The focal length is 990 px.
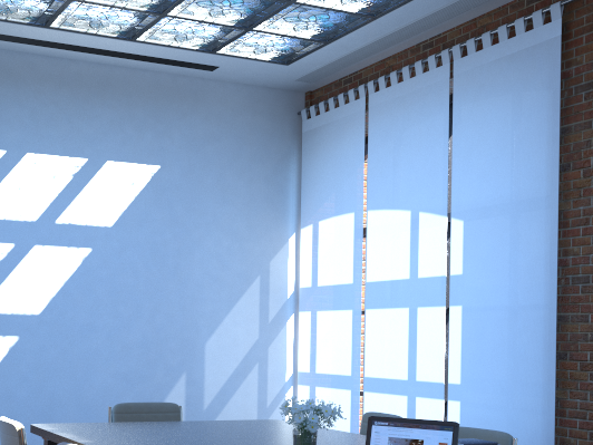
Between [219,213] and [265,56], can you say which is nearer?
[265,56]

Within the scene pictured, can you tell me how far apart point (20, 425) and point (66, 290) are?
4196 mm

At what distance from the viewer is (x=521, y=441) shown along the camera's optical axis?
713cm

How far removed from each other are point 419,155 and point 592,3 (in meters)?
2.02

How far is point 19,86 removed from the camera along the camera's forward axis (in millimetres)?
9193

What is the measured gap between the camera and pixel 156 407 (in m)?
6.93

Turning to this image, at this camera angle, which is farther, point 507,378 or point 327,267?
point 327,267

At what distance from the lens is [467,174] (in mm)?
7957

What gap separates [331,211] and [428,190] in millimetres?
1597

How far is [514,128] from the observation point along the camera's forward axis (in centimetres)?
752

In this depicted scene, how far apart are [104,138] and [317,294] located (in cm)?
259

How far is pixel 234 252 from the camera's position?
10.1 metres

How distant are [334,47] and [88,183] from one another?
262 centimetres

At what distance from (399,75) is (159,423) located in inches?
163

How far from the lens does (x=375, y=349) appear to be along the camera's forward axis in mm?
8914

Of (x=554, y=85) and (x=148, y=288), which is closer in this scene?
(x=554, y=85)

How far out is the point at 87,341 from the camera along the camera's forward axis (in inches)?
364

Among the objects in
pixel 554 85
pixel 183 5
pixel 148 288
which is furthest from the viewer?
pixel 148 288

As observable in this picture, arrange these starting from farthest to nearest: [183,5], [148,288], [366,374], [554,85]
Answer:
[148,288] > [366,374] > [183,5] > [554,85]

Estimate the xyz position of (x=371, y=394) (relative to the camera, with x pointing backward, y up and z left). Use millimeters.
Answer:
(-8901, -1556, -684)

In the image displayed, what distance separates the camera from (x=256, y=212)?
10.2 meters

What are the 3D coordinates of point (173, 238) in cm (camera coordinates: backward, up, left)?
(-977, -15, 122)

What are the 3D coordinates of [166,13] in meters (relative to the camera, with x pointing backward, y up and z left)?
(-8.18, 1.68, 1.06)
